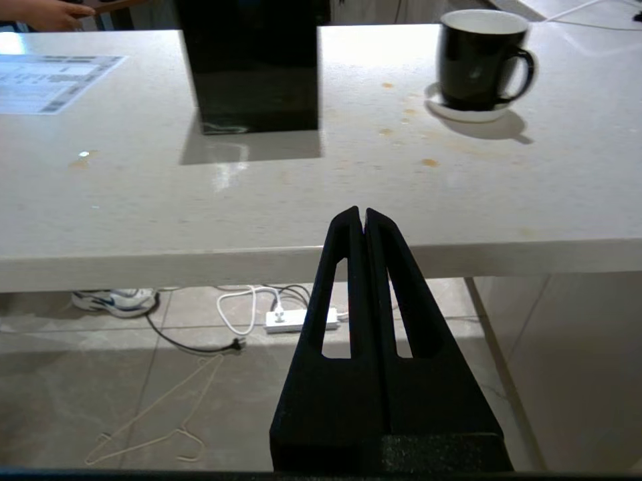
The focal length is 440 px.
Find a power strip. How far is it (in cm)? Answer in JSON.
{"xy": [289, 325], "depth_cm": 134.8}
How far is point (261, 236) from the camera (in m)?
0.359
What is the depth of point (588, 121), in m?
0.499
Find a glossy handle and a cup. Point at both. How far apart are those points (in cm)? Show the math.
Glossy handle: pixel (521, 54), depth ~ 44.3 cm
Cup: pixel (483, 34), depth ~ 43.6 cm
Gap across the image ~ 4.6 cm
Depth gap = 44.3 - 43.6 = 0.7 cm
Straight-line distance = sqrt(gap across the image**2 + depth gap**2) = sqrt(4.6**2 + 0.7**2) = 4.7 cm
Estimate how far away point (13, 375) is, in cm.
127.0
